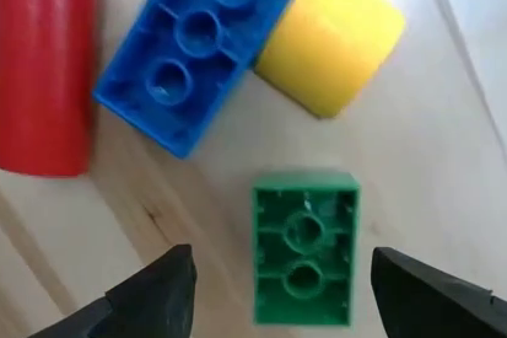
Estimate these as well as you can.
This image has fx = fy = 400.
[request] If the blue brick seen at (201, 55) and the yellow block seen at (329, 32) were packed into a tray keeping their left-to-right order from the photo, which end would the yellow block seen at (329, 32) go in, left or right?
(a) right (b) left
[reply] a
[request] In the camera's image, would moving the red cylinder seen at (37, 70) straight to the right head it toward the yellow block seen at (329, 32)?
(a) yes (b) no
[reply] a
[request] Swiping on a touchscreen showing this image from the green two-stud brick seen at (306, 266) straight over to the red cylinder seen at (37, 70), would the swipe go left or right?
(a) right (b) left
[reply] b
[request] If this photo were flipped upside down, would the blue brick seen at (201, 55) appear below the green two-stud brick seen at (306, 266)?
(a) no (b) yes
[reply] b
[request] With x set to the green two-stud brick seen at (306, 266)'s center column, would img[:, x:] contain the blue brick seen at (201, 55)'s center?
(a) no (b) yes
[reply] a
